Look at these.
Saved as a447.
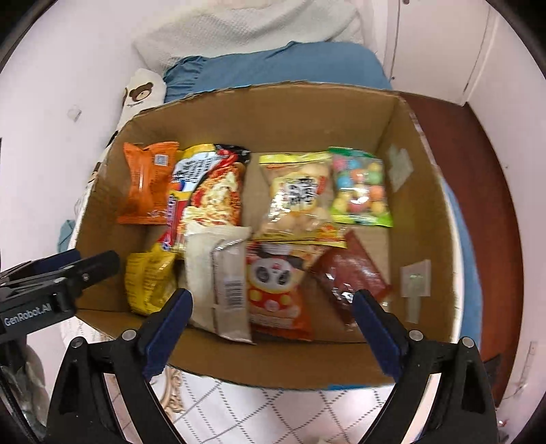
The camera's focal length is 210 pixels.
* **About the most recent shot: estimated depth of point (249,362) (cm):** 12.6
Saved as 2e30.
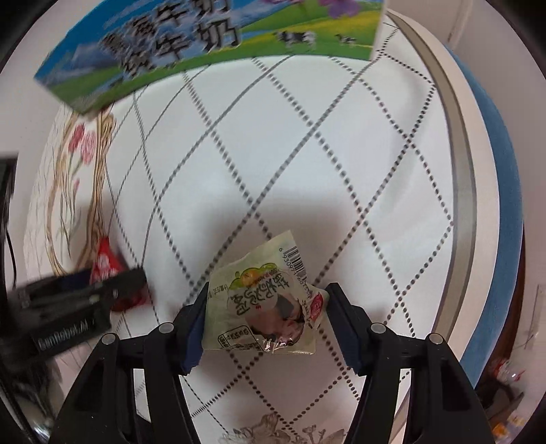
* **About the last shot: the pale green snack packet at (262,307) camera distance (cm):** 8.4
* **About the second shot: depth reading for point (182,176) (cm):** 15.2
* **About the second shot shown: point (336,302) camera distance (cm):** 9.7
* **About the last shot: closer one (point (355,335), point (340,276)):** point (355,335)
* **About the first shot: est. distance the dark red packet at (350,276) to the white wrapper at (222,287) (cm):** 11.8
